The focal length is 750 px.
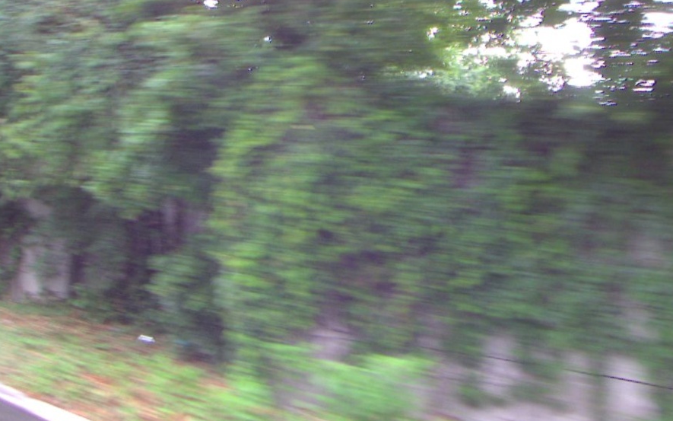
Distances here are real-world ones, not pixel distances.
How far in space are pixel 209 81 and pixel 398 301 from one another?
280 centimetres

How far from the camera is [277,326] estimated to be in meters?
7.02

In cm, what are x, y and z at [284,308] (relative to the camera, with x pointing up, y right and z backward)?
(-90, -50, -705)

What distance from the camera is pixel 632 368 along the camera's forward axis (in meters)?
7.17

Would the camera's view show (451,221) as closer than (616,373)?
No

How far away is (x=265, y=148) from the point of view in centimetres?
712

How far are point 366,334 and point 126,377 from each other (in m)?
2.52

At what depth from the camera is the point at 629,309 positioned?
729 cm

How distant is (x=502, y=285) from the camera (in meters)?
7.70

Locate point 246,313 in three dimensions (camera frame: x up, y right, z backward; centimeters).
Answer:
(-94, -86, -705)

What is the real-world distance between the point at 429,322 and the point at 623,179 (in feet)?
7.55

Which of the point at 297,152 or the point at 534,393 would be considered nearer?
the point at 297,152

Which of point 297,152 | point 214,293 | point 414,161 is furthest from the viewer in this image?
point 214,293

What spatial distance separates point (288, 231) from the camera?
6.98 m

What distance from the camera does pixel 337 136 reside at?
7.30 m

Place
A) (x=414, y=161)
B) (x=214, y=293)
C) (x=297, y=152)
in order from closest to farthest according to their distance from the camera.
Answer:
1. (x=297, y=152)
2. (x=414, y=161)
3. (x=214, y=293)

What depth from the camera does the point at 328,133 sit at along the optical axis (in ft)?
23.7

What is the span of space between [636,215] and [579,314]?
109cm

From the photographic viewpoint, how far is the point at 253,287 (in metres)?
6.98

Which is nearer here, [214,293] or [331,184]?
[331,184]

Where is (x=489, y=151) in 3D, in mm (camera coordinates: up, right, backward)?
(573, 1551, -7783)

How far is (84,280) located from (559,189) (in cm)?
1026

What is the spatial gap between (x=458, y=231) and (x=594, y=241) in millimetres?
1305
